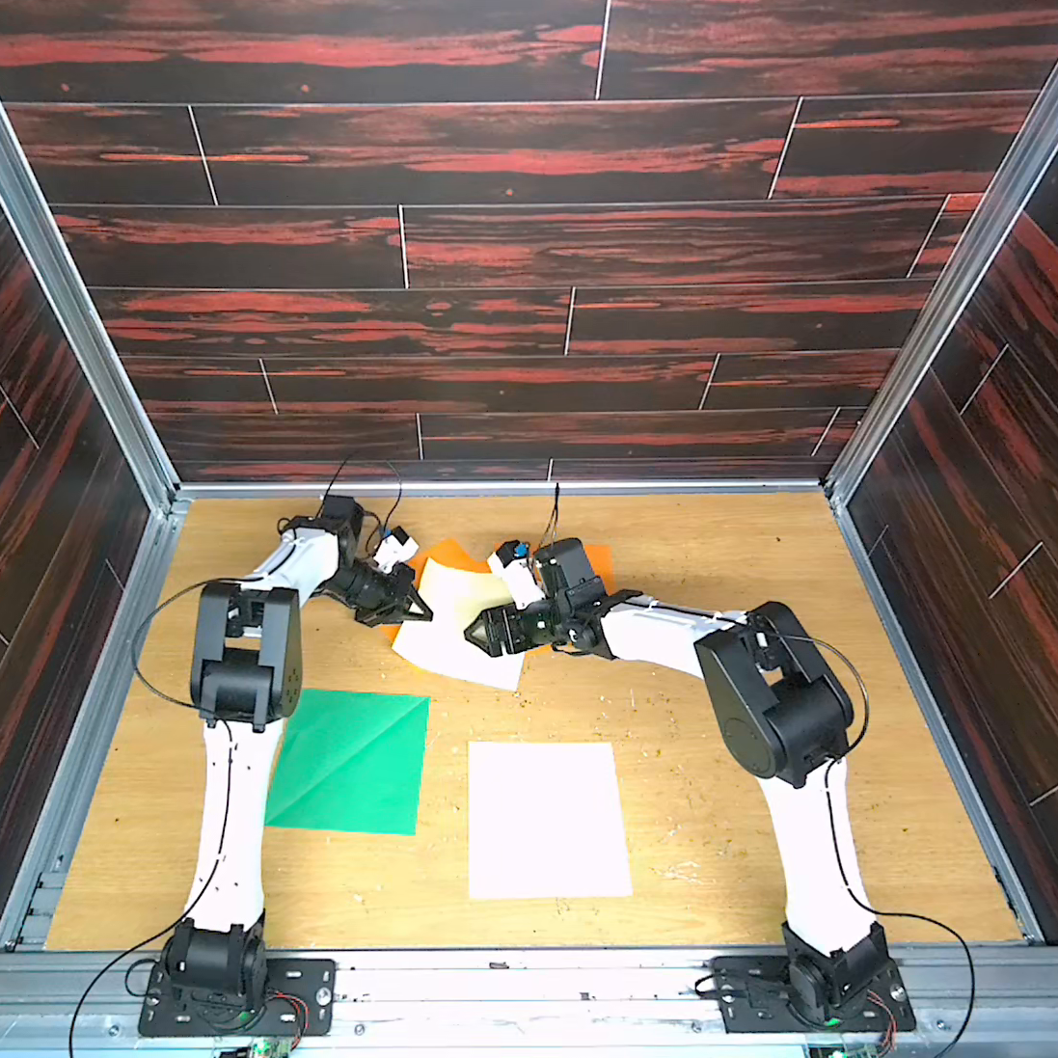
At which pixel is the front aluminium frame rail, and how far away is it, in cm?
(623, 1012), 73.9 cm
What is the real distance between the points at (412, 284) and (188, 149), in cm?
30.1
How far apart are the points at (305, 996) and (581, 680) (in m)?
0.508
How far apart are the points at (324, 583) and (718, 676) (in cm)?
46.4
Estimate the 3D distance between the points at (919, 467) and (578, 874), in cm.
78.5
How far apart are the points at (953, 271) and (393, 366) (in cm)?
76.7
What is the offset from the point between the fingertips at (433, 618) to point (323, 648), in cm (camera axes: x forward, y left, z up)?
-2.1, 16.1, -4.2
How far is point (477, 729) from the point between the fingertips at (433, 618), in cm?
18.8
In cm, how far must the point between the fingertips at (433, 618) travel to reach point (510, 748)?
23.0
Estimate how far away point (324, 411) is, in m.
1.125
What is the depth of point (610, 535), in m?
1.172
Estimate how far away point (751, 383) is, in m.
1.088
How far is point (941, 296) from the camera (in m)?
0.954
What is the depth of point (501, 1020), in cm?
73.4
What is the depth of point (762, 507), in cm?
121.9
